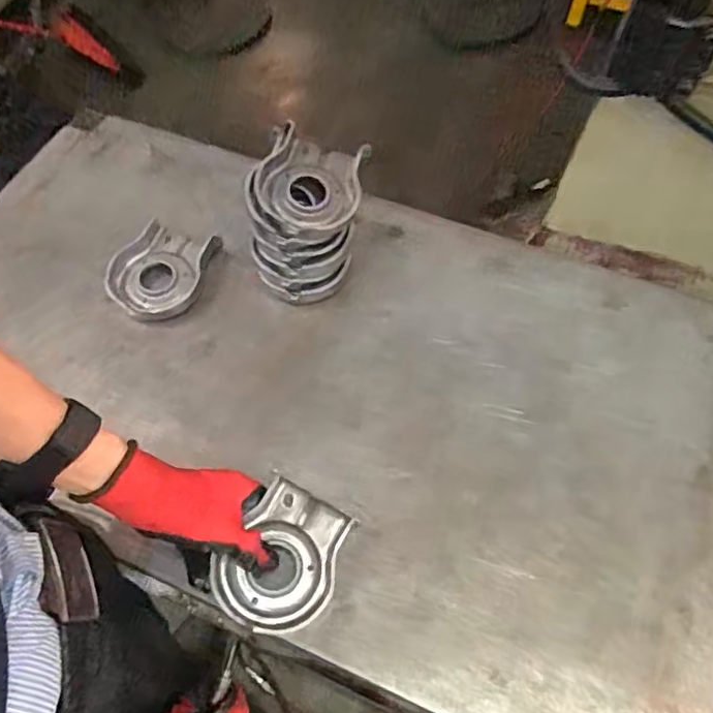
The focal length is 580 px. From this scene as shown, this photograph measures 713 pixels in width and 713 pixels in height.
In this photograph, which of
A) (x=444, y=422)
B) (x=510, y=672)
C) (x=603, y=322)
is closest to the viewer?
(x=510, y=672)

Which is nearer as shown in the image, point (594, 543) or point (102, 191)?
point (594, 543)

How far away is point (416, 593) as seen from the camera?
489 millimetres

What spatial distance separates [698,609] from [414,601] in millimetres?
238

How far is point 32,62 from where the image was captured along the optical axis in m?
2.009

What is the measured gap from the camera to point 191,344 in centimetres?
62.9

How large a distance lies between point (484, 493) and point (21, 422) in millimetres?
387

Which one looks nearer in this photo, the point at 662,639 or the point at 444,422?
the point at 662,639

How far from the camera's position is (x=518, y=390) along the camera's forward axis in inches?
23.85

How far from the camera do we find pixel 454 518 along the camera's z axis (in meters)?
0.526

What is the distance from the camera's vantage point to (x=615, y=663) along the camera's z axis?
464mm

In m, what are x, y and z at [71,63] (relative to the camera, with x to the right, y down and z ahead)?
(-0.987, -1.008, 2.068)

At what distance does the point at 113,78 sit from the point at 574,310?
208.0cm

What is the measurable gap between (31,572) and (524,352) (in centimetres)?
49.6

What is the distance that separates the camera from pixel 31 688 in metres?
0.307

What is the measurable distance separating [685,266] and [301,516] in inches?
21.44

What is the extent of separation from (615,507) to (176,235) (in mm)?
566

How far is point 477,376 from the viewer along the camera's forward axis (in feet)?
2.018

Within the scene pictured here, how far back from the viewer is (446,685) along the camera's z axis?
44.9 centimetres

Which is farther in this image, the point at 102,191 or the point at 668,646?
the point at 102,191

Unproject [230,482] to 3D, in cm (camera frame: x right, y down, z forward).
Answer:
(-10.0, 10.1, 45.5)

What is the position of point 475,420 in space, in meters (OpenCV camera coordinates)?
(0.120, 0.065, 0.585)

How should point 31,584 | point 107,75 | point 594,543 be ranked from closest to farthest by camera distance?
point 31,584 → point 594,543 → point 107,75
